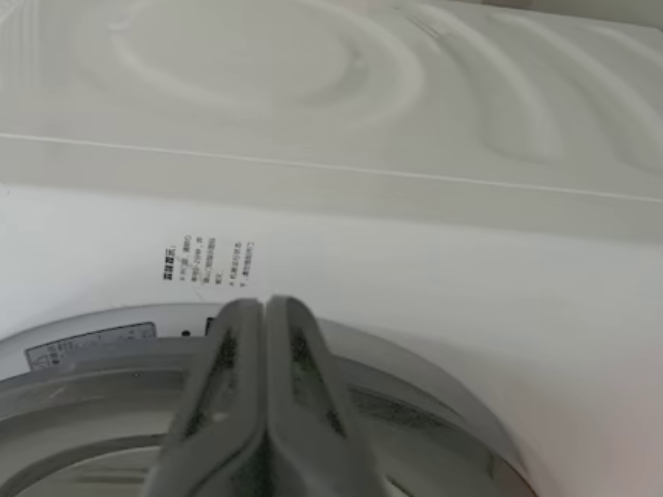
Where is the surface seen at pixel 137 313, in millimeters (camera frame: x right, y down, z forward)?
(-113, 37, 425)

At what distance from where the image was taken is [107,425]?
0.419m

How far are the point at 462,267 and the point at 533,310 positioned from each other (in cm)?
5.6

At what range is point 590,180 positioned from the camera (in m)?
0.500

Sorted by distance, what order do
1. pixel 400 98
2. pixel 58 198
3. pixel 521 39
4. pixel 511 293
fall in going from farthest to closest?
pixel 521 39 > pixel 400 98 > pixel 511 293 > pixel 58 198

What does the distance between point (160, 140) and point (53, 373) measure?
0.150 metres

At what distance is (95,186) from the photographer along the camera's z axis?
391mm

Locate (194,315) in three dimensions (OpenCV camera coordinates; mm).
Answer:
(-80, 38, 428)

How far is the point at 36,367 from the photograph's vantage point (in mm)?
404

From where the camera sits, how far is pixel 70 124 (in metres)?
0.446

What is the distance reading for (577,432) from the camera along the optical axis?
51.6 cm

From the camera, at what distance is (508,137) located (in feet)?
1.782

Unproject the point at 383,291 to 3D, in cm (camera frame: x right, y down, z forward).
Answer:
(2.7, 2.5, 43.9)

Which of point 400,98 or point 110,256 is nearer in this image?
point 110,256

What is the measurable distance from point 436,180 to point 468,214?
0.039 meters

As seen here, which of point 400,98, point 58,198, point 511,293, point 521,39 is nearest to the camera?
point 58,198

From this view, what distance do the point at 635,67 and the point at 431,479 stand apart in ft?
1.630

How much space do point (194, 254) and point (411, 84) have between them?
276 millimetres

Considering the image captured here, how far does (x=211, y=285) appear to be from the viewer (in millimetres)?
422

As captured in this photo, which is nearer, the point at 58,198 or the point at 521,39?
the point at 58,198

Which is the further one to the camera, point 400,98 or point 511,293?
point 400,98

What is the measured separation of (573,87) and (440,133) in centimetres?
20.8

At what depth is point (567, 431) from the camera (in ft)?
1.685
